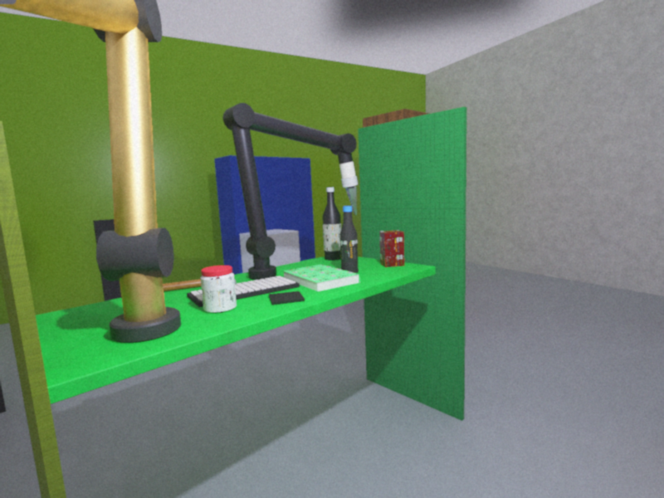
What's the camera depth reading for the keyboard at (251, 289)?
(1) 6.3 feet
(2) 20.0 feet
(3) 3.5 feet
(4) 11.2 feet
3
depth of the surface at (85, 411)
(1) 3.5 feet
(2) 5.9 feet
2
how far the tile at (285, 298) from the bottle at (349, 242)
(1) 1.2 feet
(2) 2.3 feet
1
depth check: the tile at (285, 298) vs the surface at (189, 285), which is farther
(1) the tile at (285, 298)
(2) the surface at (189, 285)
2
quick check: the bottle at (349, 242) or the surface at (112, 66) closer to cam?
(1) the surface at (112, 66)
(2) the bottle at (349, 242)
1
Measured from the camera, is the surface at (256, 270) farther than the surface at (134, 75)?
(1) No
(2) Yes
2
